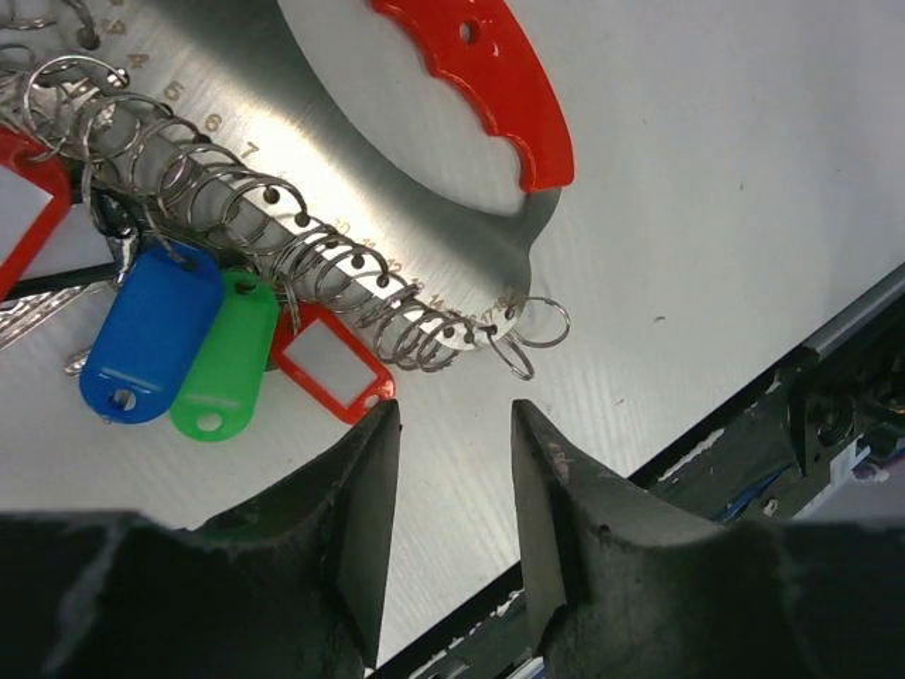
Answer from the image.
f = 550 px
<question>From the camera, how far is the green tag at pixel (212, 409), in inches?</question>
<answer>5.8 inches.</answer>
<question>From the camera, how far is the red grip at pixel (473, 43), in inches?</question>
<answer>6.1 inches.</answer>
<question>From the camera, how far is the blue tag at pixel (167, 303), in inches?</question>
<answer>5.2 inches.</answer>
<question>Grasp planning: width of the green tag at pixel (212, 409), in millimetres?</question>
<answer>17 millimetres.</answer>
